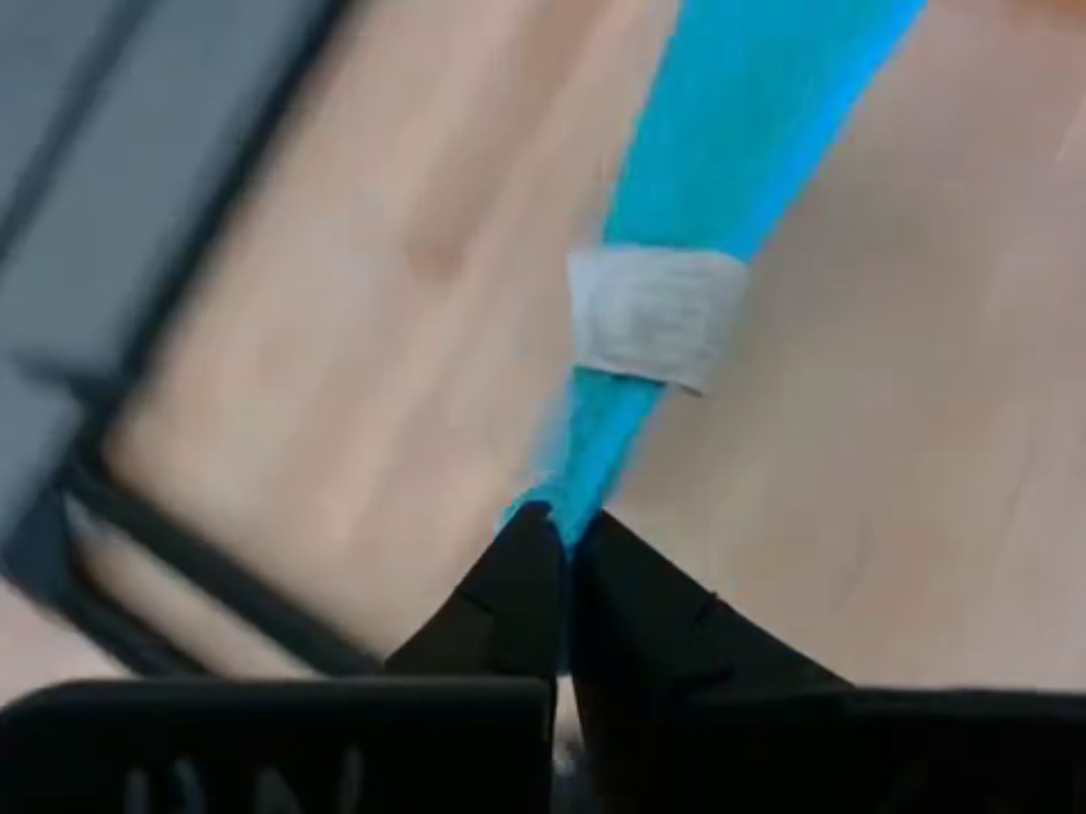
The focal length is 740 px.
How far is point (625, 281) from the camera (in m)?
0.104
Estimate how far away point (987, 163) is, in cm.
33.3
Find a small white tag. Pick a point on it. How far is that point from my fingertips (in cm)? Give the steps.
Where the fingertips would meet: at (567, 542), depth ≈ 11.0 cm
Small white tag: at (657, 295), depth ≈ 10.2 cm
Ahead = object depth - fingertip depth = 10.2 - 11.0 = -0.8 cm
Right of the fingertips ≈ 1.2 cm
Down from the fingertips ≈ -3.6 cm
Total distance = √(ahead² + right² + down²) = √((-0.8)² + 1.2² + (-3.6)²) = 3.9 cm
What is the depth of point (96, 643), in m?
0.404
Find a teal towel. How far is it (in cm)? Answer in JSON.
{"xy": [697, 182], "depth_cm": 10.7}
